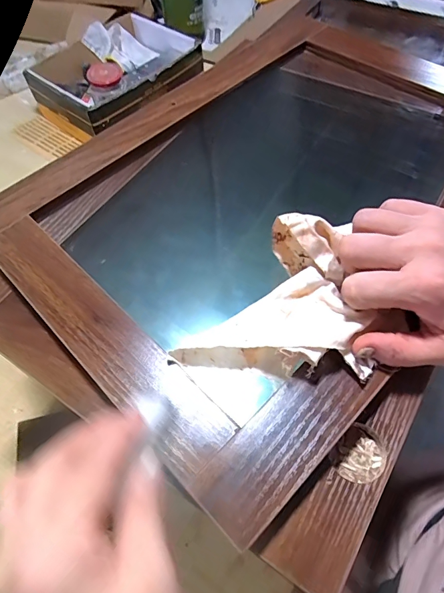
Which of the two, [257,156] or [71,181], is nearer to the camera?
[71,181]

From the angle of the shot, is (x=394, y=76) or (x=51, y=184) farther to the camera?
(x=394, y=76)

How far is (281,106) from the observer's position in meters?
0.496

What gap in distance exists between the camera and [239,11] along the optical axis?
3.899ft

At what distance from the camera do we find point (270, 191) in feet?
1.912

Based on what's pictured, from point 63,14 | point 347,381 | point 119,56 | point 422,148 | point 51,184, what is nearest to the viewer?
point 347,381

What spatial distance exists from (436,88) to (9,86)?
0.960 meters

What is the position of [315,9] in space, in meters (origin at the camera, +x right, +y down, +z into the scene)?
(0.264, -0.810, 1.095)

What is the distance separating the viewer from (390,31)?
1.050 metres

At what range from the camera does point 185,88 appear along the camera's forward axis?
436mm

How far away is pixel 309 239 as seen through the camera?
0.849 feet

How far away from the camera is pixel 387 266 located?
23.4cm

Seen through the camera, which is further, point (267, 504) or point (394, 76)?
point (394, 76)

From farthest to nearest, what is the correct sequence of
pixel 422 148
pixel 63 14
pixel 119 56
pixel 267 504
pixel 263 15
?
1. pixel 263 15
2. pixel 63 14
3. pixel 119 56
4. pixel 422 148
5. pixel 267 504

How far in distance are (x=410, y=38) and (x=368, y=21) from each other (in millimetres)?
144

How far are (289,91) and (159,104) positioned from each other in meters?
0.169

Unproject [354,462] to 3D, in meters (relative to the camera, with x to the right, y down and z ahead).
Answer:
(0.083, 0.104, 0.243)

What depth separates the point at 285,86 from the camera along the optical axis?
479 mm

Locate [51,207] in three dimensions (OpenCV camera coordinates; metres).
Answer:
(-0.155, -0.081, 0.352)

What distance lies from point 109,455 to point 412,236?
0.679 feet

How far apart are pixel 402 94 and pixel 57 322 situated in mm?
421

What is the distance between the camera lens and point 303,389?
24.2cm

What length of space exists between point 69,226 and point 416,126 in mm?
371
